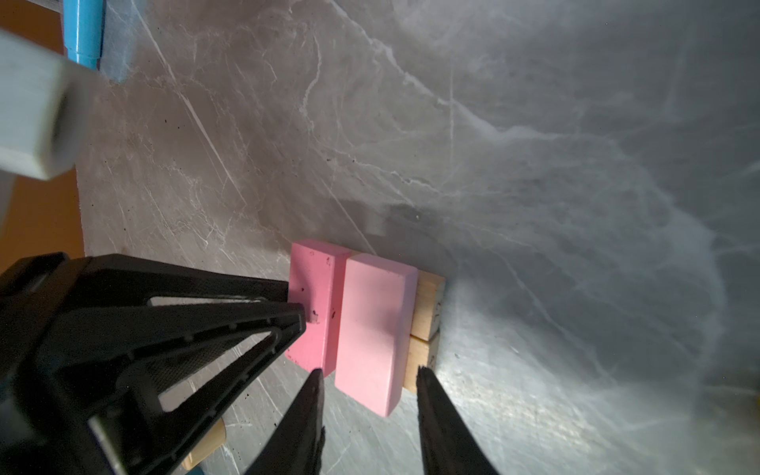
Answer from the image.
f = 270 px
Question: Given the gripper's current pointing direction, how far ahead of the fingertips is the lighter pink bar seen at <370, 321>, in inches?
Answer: 0.9 in

